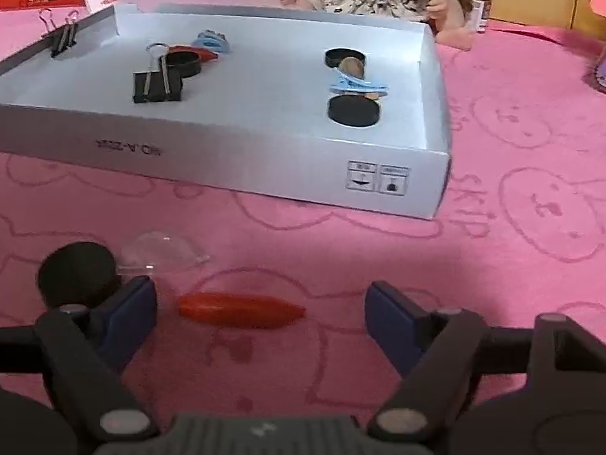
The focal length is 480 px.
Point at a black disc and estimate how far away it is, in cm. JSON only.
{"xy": [350, 109], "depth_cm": 29.2}
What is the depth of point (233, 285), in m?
0.180
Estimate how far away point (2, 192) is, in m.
0.229
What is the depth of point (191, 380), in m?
0.144
